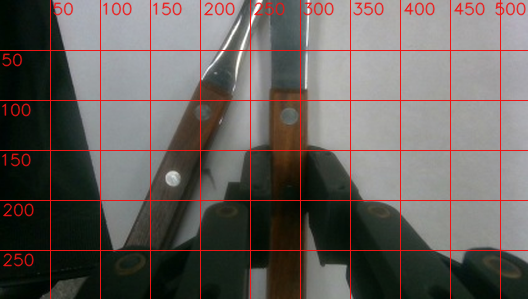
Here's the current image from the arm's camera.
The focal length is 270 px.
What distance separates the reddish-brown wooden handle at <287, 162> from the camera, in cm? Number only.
8.8
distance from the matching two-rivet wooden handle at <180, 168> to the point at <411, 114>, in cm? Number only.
9.6
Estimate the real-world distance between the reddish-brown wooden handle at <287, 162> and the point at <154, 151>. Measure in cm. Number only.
5.7
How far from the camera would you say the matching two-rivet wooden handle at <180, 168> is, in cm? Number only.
10.3
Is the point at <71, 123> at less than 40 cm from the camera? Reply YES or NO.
YES
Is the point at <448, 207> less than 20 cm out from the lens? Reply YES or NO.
YES
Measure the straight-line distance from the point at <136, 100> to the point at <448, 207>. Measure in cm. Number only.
13.9
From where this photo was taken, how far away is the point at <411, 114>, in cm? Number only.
11.1
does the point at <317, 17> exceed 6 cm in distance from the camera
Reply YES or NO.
YES
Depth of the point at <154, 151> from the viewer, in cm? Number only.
11.1
